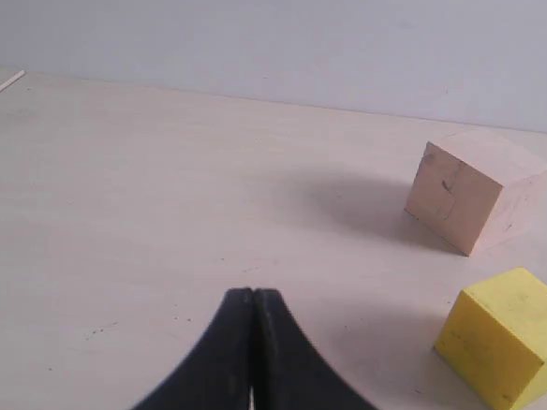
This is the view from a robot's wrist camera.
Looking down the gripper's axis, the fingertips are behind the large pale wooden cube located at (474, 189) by 0.269 meters.
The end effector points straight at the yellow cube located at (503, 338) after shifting 0.145 meters right and 0.099 meters down.
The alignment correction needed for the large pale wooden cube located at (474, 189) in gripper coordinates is 0.185 meters right and 0.057 meters down.
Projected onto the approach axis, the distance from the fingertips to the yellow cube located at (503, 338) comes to 0.125 meters.
